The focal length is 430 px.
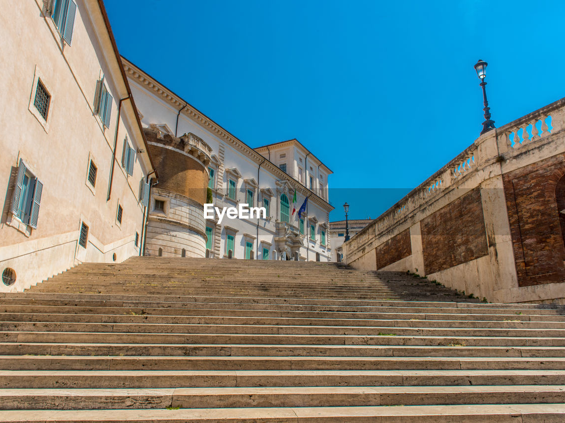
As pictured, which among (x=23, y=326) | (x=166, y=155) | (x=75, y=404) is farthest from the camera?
(x=166, y=155)

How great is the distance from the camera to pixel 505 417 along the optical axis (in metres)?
4.18

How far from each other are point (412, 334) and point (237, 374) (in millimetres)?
3336

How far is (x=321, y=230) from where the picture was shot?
51955 millimetres

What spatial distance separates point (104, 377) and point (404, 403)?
3214 mm

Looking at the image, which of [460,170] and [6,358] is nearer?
[6,358]

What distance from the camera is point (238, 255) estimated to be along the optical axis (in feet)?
118

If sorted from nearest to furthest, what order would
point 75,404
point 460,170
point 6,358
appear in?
point 75,404 → point 6,358 → point 460,170

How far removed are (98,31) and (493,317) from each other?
14259 mm

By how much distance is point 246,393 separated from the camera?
445 centimetres

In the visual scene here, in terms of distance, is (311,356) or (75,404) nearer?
(75,404)

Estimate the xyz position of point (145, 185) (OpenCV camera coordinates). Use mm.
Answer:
(-7489, -1390, 23678)

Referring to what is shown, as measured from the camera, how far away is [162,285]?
11.2m

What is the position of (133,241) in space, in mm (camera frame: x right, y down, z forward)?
(-7439, 1497, 21646)

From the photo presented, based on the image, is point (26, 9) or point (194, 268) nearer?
point (26, 9)

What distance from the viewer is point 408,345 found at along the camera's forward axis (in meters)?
6.46

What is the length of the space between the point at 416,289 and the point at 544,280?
3.46 m

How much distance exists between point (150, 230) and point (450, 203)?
17266mm

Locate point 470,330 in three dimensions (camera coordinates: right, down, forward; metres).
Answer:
(3.10, 1.96, 7.17)

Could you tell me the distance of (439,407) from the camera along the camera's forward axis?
448 cm

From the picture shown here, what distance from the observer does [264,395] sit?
446 centimetres

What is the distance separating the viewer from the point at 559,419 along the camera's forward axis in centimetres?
423

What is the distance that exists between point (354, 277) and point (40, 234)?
9.50 metres
